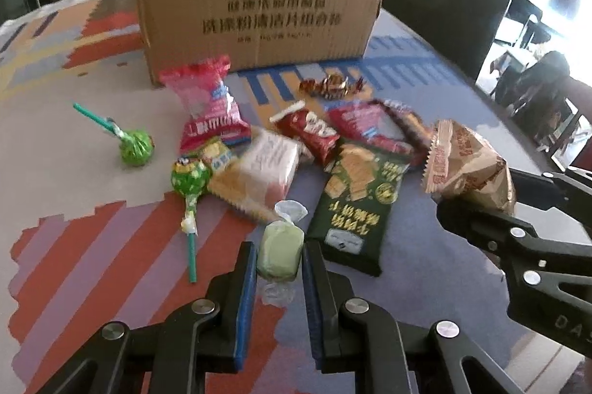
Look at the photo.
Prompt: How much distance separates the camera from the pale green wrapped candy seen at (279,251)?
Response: 113 mm

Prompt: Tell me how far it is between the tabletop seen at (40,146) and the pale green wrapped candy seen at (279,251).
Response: 229 mm

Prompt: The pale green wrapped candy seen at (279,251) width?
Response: 17 mm

